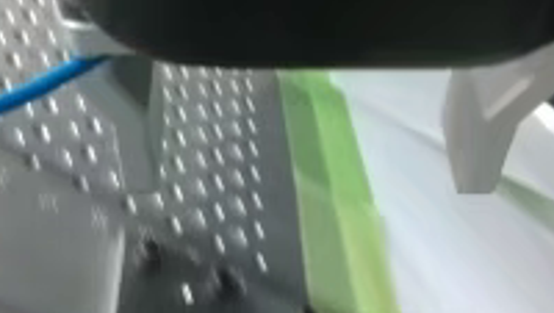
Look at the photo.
Question: For the log: distance between the surface at (x=214, y=184) and the surface at (x=78, y=131)?
[1] 1.6 cm [2] 6.6 cm [3] 0.8 cm [4] 3.3 cm
Answer: 2

Question: How far from the camera would you say the surface at (x=549, y=292) is?
[1] 48.9 cm [2] 23.5 cm
Answer: 1

Question: Which of these two is further from the camera: the surface at (x=48, y=109), the surface at (x=103, y=308)?
[1] the surface at (x=48, y=109) [2] the surface at (x=103, y=308)
Answer: 1

Question: Say which is nearer to the lens: the surface at (x=214, y=184) or the surface at (x=51, y=306).
[1] the surface at (x=214, y=184) [2] the surface at (x=51, y=306)
Answer: 2

Question: Is distance camera to the surface at (x=78, y=131) smaller than 20 cm?
[1] No [2] Yes
Answer: 1

Question: Range to the surface at (x=15, y=67)?
[1] 16.1 cm [2] 35.2 cm [3] 77.2 cm [4] 7.3 cm
Answer: 2

